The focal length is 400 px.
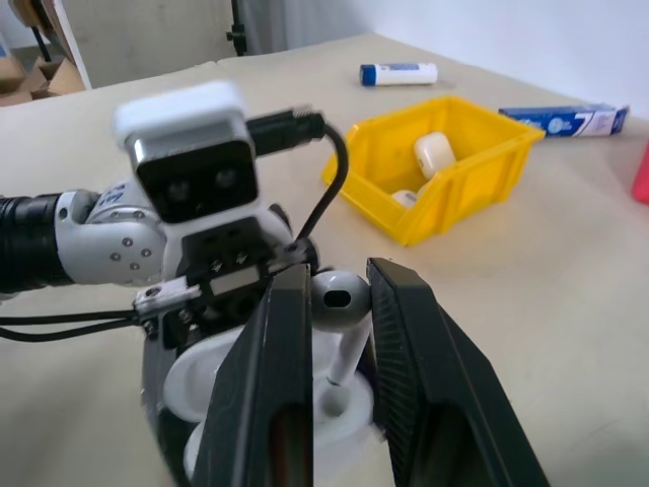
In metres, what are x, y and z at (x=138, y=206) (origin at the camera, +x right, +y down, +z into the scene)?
(-0.105, -0.022, 0.237)

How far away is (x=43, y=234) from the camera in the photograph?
0.227 m

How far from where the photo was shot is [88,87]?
1.042 meters

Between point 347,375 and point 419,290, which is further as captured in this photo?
point 347,375

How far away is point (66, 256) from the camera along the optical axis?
23.1 centimetres

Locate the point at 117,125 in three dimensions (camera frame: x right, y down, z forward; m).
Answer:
(-0.072, -0.043, 0.145)

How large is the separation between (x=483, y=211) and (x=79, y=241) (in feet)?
1.148

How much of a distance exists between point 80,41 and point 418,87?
82.5 cm

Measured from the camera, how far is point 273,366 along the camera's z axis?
0.201ft

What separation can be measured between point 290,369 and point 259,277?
116 mm

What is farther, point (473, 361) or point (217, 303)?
point (217, 303)

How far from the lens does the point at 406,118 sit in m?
0.429

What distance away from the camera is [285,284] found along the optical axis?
80 mm

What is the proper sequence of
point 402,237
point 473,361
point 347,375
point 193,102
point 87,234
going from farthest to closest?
point 402,237, point 87,234, point 193,102, point 347,375, point 473,361

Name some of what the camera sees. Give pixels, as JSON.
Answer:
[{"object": "case", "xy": [207, 391]}]

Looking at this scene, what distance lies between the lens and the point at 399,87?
27.17 inches

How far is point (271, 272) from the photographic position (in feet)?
0.574

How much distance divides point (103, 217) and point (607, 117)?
1.957ft
